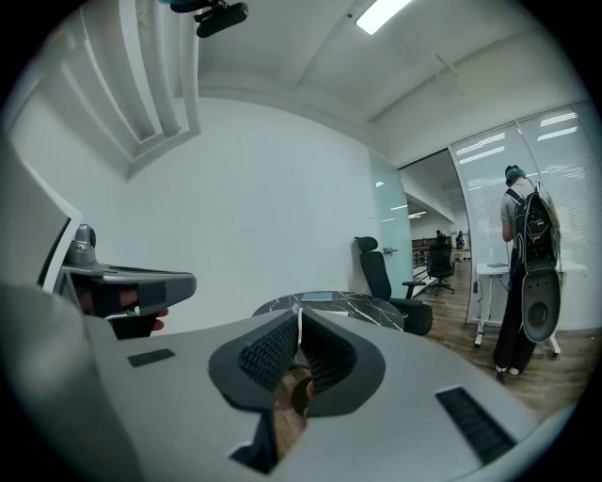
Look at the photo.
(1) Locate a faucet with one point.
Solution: No faucet in this image
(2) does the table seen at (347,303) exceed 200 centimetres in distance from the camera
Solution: No
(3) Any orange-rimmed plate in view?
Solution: No
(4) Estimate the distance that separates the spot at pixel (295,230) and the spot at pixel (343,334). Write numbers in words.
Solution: One hundred nine centimetres
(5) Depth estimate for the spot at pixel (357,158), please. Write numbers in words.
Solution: One hundred sixty-two centimetres
